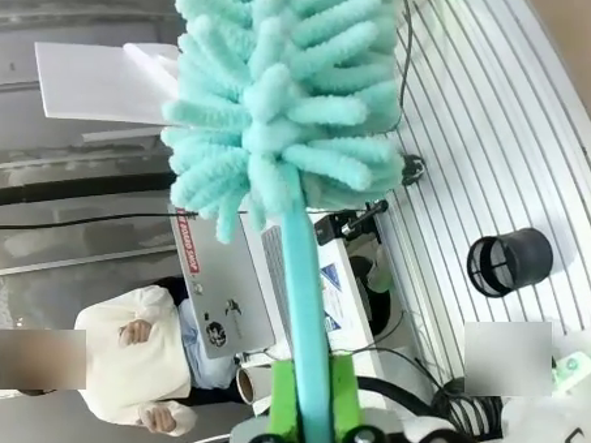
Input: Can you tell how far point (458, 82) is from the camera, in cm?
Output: ~68.4 cm
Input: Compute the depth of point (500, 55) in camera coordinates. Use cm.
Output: ~61.1 cm
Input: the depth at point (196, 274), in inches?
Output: ~38.1 in
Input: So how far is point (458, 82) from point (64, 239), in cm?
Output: ~231.0 cm
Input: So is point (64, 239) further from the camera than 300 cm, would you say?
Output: No
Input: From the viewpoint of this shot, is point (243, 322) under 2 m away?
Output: Yes
